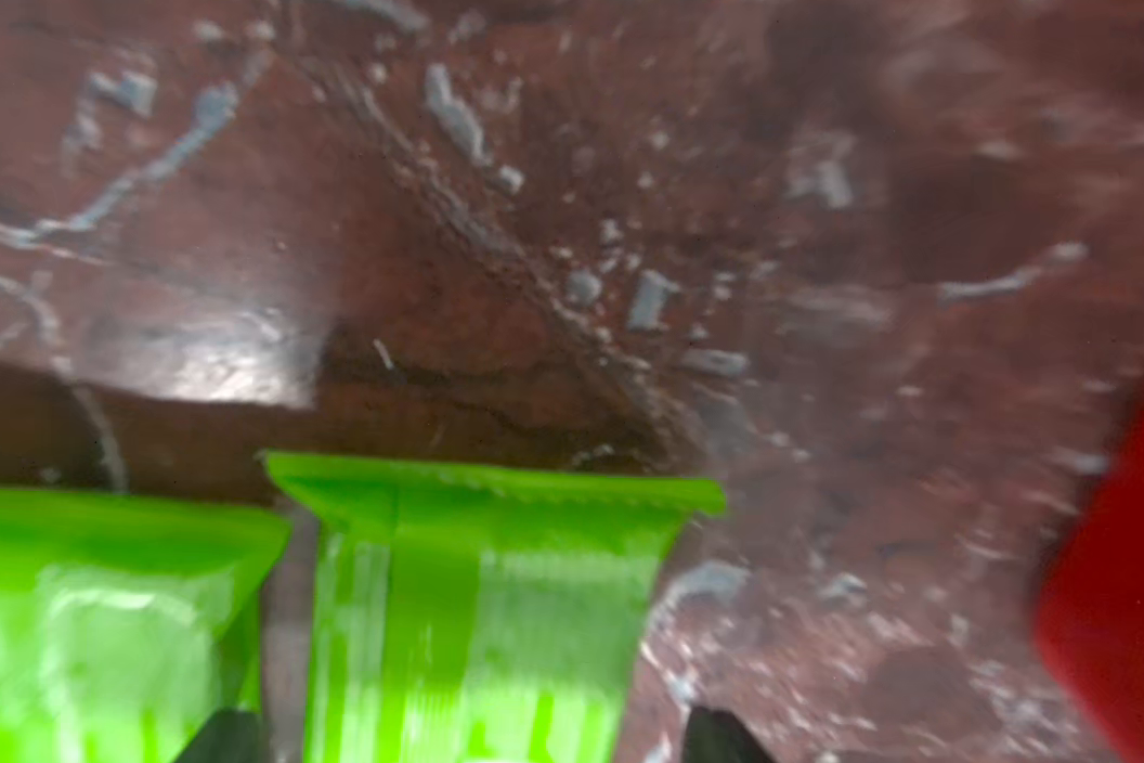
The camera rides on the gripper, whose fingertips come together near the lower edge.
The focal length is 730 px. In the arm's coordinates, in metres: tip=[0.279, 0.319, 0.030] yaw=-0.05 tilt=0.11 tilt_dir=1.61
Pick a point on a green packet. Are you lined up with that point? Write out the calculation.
Green packet: pixel (481, 587)
Where the gripper would land: (471, 732)
Gap right in the image ≈ 0.001 m
Gap up in the image ≈ 0.022 m
Image right, in the arm's axes = (cos(yaw), sin(yaw)) = (cos(-0.05), sin(-0.05)) = (0.999, -0.050)
Image up, in the arm's axes = (-sin(yaw), cos(yaw)) = (0.050, 0.999)
Move = gap right × image right + gap up × image up = 0.001 × (0.999, -0.050) + 0.022 × (0.050, 0.999) = (0.002, 0.022) m
New position = tip + move = (0.279, 0.319) + (0.002, 0.022) = (0.281, 0.341) m
Length of the move = √(0.002² + 0.022²) = 0.022 m
Lined up (within 0.02 m)? 0.022 ≥ 0.02, so no
